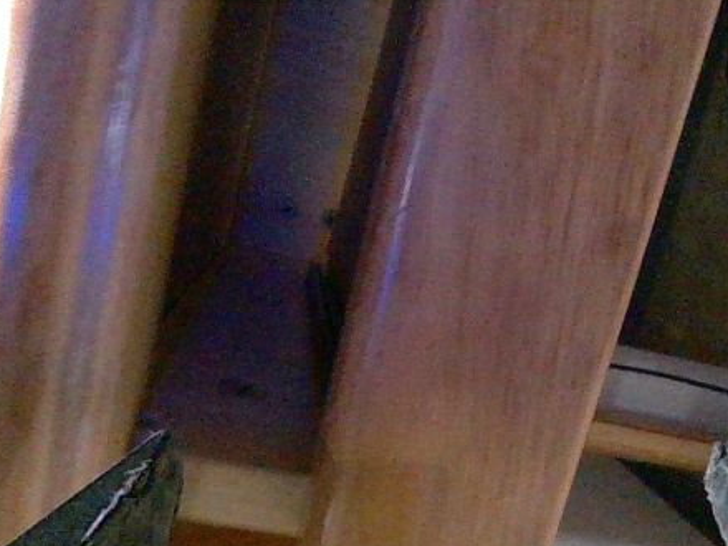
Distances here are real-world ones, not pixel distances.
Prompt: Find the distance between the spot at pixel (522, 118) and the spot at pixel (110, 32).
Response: 0.063 m.

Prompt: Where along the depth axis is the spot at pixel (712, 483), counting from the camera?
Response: 0.098 m.

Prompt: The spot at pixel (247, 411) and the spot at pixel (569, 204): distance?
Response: 0.088 m.

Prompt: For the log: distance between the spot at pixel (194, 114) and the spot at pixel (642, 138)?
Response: 0.073 m.

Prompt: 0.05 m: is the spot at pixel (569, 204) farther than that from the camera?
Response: Yes.

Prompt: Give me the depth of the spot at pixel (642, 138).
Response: 0.106 m.

